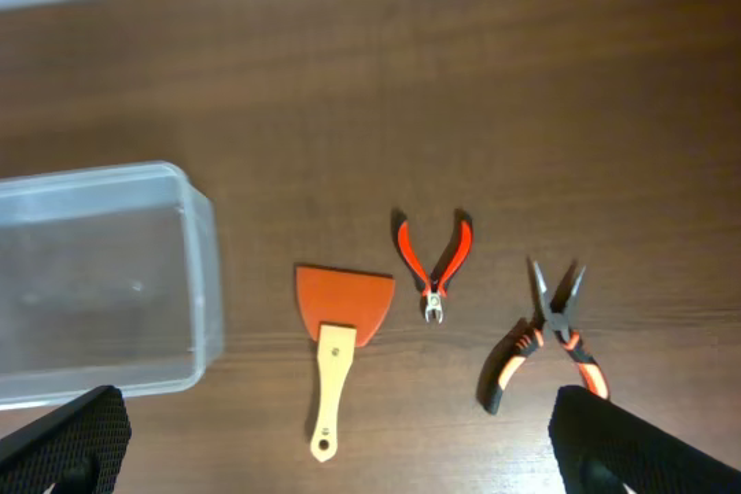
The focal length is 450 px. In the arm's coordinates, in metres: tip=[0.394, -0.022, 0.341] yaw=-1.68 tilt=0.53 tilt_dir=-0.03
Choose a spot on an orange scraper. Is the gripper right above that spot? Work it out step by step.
Orange scraper: at (345, 297)
Where the gripper would land: (351, 315)
Gap right in the picture ~ -0.007 m
Gap up in the picture ~ 0.017 m
Picture right, in the arm's axes = (cos(yaw), sin(yaw)) = (cos(-1.68), sin(-1.68)) = (-0.109, -0.994)
Picture up, in the arm's axes = (-sin(yaw), cos(yaw)) = (0.994, -0.109)
Move = gap right * picture right + gap up * picture up = -0.007 * (-0.109, -0.994) + 0.017 * (0.994, -0.109) = (0.018, 0.005) m
Target = tip + move = (0.394, -0.022) + (0.018, 0.005) = (0.412, -0.017) m
Length of the move = sqrt(0.018**2 + 0.005**2) = 0.019 m
Lined up (within 0.02 m)? 0.019 < 0.02, so yes
